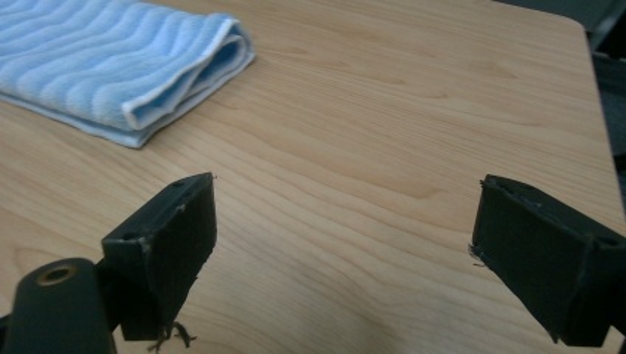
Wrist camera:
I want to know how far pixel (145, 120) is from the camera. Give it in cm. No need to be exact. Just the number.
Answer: 17
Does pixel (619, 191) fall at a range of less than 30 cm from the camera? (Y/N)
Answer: Y.
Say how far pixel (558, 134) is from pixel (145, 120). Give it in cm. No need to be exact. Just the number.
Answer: 27
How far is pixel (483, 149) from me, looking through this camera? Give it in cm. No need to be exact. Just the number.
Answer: 21
